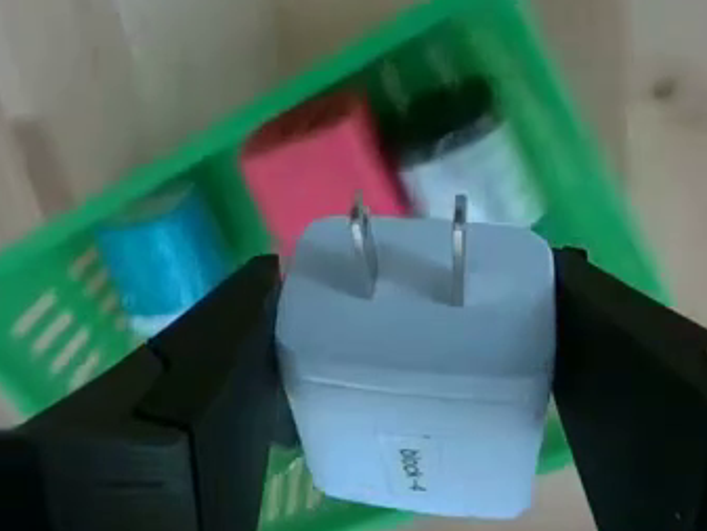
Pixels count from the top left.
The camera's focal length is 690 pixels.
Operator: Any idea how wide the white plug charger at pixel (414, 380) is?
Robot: Approximately 3.5 cm.
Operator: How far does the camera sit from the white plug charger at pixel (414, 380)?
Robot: Approximately 8.6 cm.
